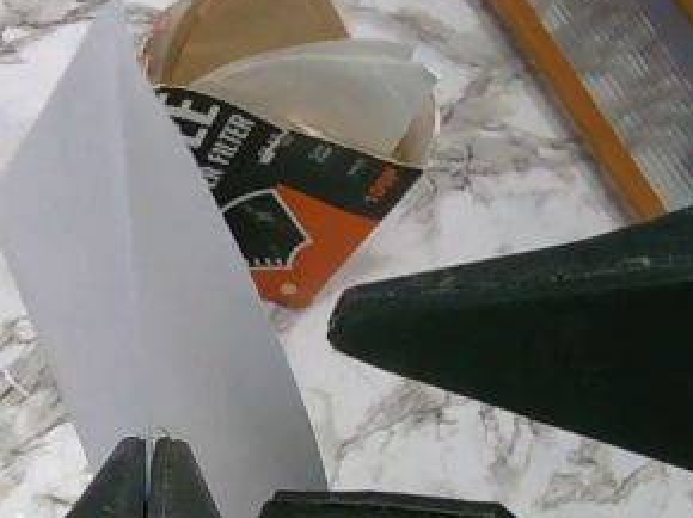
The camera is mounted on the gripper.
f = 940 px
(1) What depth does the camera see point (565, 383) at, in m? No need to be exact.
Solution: Estimated at 0.15 meters.
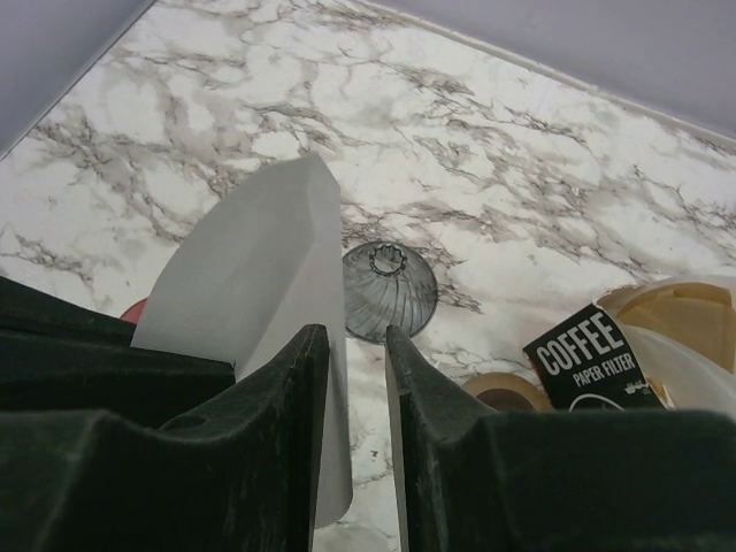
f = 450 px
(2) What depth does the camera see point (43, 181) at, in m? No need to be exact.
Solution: Estimated at 0.50 meters.
